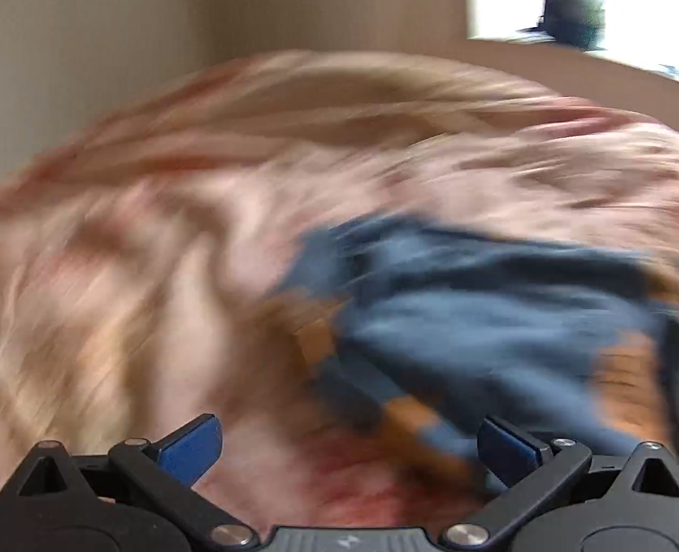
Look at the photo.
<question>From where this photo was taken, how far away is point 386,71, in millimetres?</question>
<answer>around 456 millimetres</answer>
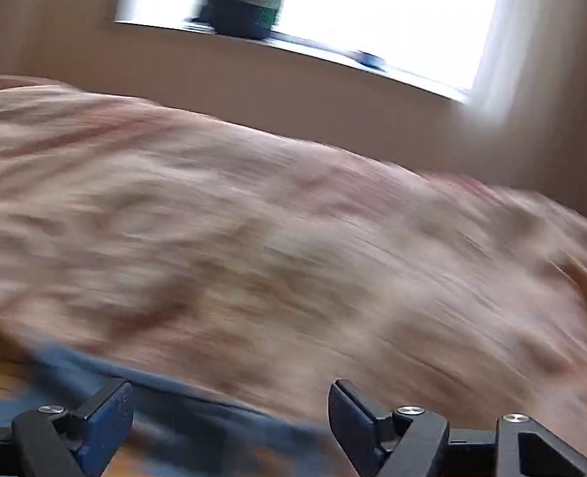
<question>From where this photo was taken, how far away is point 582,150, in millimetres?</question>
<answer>around 1344 millimetres</answer>
